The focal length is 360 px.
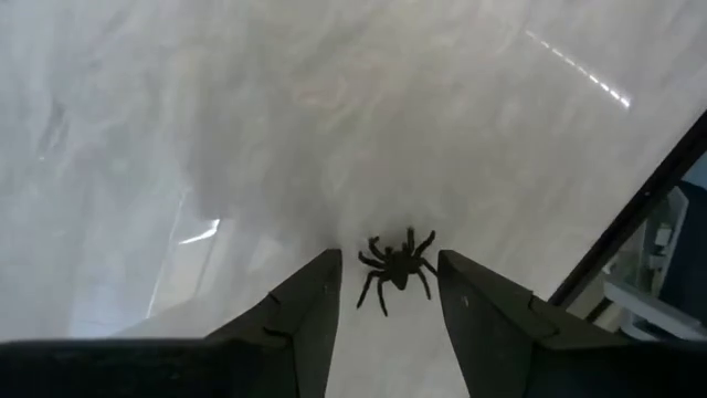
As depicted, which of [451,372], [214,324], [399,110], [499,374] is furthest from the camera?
[451,372]

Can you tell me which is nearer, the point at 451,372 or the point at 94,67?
the point at 94,67

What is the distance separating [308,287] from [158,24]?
6.1cm

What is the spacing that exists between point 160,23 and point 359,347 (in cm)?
11.6

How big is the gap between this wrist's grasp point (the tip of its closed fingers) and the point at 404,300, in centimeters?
2.3

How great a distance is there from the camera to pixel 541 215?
120mm

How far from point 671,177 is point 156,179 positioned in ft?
0.538

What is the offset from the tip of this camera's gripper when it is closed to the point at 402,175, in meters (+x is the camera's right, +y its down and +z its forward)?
(0.003, -0.027, -0.010)

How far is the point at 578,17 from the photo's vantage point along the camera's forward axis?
0.290ft

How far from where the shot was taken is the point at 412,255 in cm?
11.5

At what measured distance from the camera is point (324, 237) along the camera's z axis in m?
0.104

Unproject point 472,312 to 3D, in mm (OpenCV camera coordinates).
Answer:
(26, 25, 80)

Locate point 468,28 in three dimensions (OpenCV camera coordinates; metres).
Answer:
(0.026, -0.041, 0.084)

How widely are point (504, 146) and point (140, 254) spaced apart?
0.342ft

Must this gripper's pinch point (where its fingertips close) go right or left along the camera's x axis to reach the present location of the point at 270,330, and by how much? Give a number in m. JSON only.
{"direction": "left", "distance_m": 0.025}

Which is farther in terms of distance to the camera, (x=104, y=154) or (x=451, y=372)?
(x=451, y=372)

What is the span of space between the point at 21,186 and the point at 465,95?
0.349ft

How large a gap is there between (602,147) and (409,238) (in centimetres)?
6.8

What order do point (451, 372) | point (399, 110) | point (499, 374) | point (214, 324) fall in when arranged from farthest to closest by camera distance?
1. point (451, 372)
2. point (214, 324)
3. point (399, 110)
4. point (499, 374)

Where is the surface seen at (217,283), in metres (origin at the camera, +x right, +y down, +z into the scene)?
(-0.041, 0.023, 0.104)

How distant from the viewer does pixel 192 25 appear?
0.233 feet

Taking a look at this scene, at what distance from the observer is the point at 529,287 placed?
0.139 meters

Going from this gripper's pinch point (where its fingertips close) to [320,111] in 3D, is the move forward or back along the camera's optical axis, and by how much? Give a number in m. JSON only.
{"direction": "back", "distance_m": 0.024}

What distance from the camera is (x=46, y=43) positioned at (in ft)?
0.220

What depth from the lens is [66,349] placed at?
3.5 cm

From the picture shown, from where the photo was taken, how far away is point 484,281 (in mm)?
82
